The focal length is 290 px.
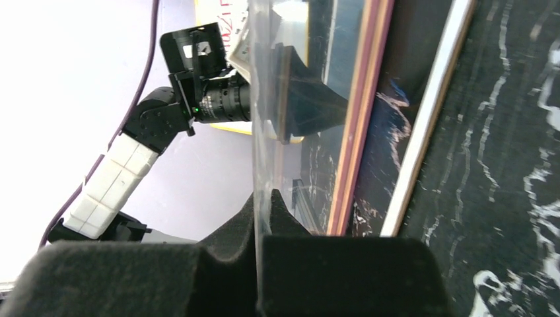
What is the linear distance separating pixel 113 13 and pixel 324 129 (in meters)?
0.561

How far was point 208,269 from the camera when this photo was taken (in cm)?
4.0

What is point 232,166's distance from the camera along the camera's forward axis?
2.590ft

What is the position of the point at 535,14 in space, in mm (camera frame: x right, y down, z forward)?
(131, -76, 146)

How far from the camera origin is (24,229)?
2.510 ft

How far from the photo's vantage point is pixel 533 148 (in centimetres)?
14.8

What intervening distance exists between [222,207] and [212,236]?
77.3cm

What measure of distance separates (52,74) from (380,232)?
2.486 feet

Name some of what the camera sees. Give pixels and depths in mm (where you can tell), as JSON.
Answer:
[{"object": "frame rail", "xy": [360, 112], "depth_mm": 328}, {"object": "sheet", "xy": [261, 132]}]

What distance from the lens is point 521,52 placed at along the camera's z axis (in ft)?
0.502

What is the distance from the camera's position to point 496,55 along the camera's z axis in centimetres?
16.8

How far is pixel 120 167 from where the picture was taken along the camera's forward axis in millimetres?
374

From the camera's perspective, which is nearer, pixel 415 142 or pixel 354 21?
pixel 415 142

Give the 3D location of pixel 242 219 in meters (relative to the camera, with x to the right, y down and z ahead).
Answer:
(-0.013, 0.020, 0.099)

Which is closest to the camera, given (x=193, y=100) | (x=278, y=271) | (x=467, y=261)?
(x=278, y=271)

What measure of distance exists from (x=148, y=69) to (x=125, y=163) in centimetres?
13.1

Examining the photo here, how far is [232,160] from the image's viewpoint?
2.567 ft

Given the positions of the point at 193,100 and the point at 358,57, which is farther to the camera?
the point at 193,100
